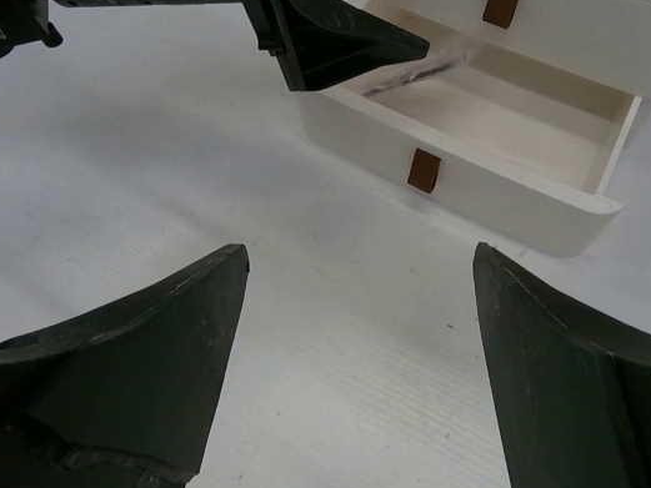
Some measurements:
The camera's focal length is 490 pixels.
[request] If the bottom drawer at (525, 134) were knocked straight sideways toward the closer of the photo's left and right edges, which edge would it head for, left or right?
[reply] right
[request] Would the horizontal pixel coordinate of the centre be smaller than that of the bottom drawer at (525, 134)?
[reply] yes
[request] Suppose a fan blew on the brown drawer handle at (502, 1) from the side that faces away from the centre of the picture. Which way would it get pushed, right or left?
[reply] left
[request] If this photo were cropped to just its right half, would most of the brown drawer handle survive the crop?
[reply] yes
